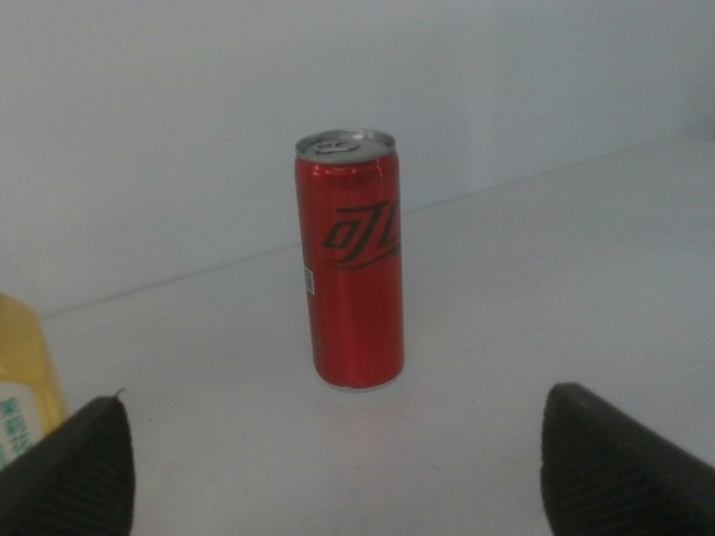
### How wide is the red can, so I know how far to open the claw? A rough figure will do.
It measures about 52 mm.

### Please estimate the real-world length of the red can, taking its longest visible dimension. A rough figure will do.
It comes to about 149 mm.

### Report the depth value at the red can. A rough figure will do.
Looks like 325 mm.

